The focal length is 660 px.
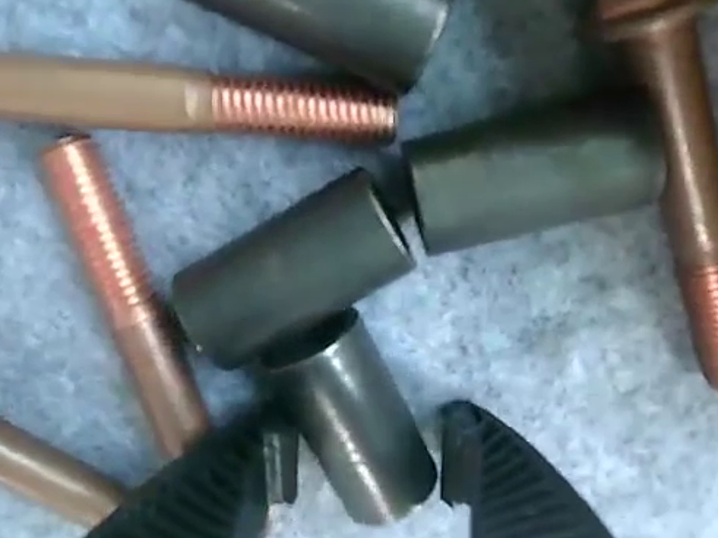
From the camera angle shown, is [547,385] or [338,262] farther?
[547,385]

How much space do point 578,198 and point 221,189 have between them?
5.2 centimetres

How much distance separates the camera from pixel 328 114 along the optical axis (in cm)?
9.4

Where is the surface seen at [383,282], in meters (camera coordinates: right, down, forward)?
(0.004, 0.002, 0.096)

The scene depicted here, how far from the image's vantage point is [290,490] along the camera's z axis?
10.9 centimetres

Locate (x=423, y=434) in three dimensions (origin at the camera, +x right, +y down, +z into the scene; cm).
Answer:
(1.2, 3.0, 12.1)

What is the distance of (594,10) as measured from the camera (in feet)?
0.293

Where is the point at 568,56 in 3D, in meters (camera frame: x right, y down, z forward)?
(0.031, -0.031, 0.098)

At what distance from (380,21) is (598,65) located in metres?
0.036

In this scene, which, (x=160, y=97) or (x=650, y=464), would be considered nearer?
(x=160, y=97)

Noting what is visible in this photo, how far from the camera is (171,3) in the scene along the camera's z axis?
9.2 centimetres

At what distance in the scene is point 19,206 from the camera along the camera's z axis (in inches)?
3.97

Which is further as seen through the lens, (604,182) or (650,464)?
(650,464)

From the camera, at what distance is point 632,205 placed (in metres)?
0.096

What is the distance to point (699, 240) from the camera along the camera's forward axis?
10.2 centimetres

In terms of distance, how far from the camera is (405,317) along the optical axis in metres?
0.112

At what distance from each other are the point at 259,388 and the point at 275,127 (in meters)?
0.047

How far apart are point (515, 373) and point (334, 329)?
3.5 cm

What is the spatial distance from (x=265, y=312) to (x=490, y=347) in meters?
0.042

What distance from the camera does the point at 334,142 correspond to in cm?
10.1

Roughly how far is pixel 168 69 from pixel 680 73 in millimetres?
69
